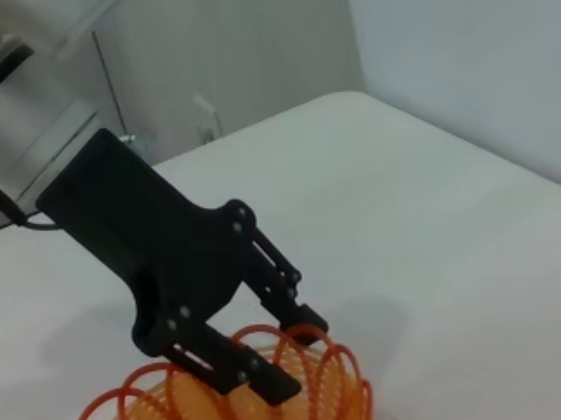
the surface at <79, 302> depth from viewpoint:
693 mm
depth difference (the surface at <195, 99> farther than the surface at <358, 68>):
807 mm
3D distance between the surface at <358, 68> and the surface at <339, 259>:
302 mm
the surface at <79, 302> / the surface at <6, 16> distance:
324 mm
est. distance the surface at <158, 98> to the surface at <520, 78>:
1259 mm
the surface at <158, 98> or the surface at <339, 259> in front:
the surface at <339, 259>
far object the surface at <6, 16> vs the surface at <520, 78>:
the surface at <520, 78>
